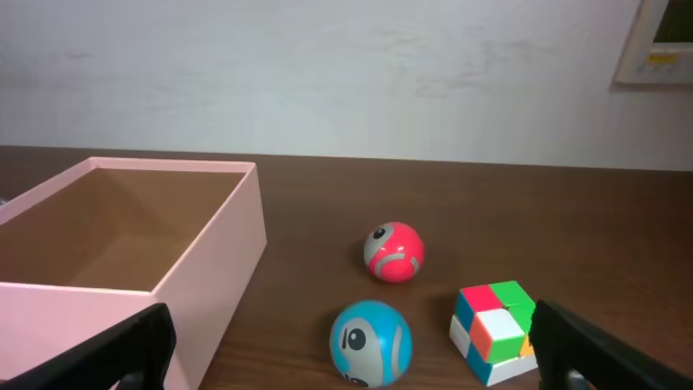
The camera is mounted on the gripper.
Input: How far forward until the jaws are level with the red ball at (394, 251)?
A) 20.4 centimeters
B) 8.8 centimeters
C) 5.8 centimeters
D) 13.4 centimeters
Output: A
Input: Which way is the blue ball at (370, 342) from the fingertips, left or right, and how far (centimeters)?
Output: right 1.8 centimeters
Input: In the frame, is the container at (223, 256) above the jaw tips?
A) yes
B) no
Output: A
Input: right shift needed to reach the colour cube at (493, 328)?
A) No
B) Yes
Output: B
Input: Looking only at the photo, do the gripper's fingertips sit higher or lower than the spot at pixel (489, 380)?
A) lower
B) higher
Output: B
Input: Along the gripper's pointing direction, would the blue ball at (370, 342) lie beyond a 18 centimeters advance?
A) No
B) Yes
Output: A
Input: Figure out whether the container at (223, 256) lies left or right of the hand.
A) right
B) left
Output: B
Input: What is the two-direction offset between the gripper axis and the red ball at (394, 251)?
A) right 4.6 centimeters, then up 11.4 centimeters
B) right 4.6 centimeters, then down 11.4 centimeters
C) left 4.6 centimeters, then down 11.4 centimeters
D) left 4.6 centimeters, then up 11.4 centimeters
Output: B
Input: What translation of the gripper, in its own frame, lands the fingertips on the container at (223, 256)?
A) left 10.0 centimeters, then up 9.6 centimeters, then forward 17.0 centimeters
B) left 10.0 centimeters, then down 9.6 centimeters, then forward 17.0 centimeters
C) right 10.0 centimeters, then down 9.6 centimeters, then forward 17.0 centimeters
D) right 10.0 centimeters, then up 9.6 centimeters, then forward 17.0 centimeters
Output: B
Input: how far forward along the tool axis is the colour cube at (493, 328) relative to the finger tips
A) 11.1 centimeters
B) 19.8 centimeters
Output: A
